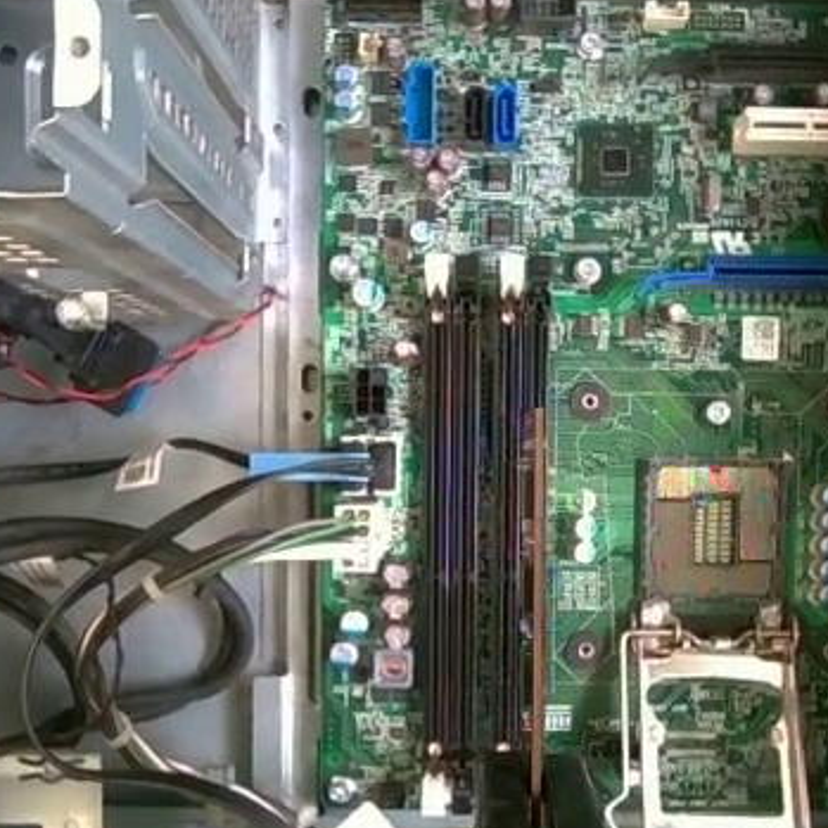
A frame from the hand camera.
[INFO] width of the square processor socket at (712,532) in scene (meters): 0.041
